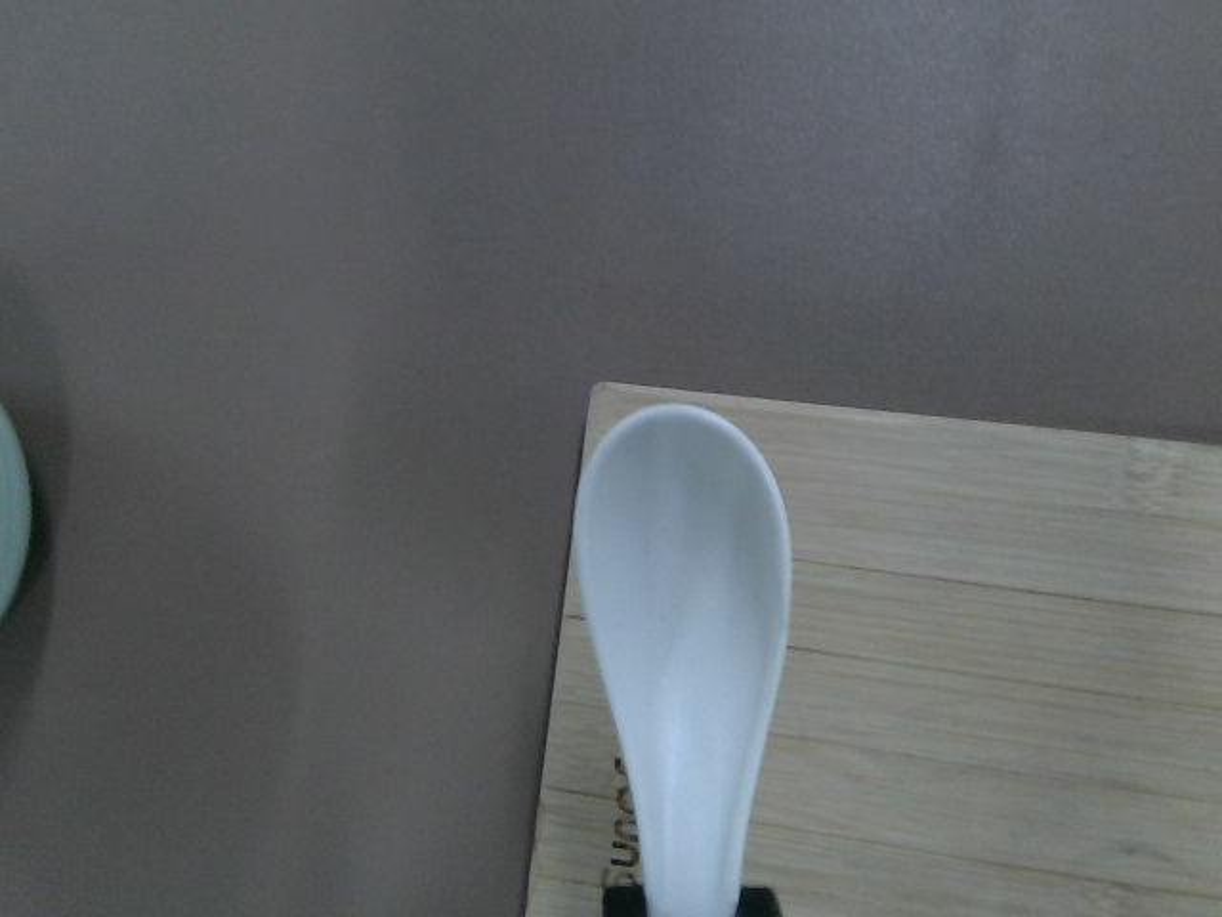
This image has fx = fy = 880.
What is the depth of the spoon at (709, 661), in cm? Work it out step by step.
Actual size ≈ 3.4 cm
Edge pixels: (598, 661), (781, 661)
Apparent size = 781 − 598 = 183 px
Depth = focal length × actual size / apparent size = 880 × 3.4 / 183 = 16.3 cm
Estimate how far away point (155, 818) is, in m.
0.262
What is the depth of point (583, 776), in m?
0.232
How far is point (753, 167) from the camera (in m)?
0.256
